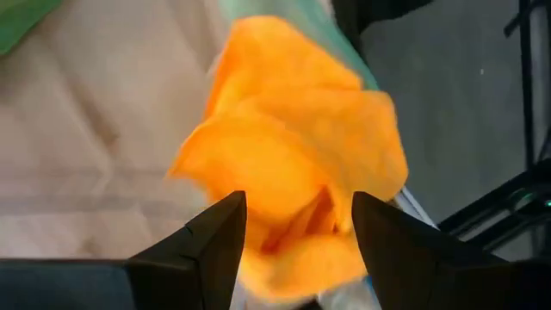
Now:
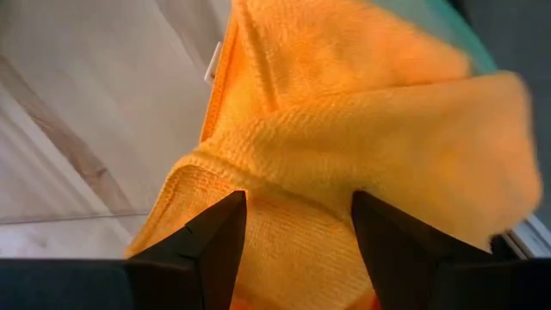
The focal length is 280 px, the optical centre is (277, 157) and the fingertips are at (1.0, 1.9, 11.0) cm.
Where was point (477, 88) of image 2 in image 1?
[366, 97]
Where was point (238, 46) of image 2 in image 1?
[232, 56]
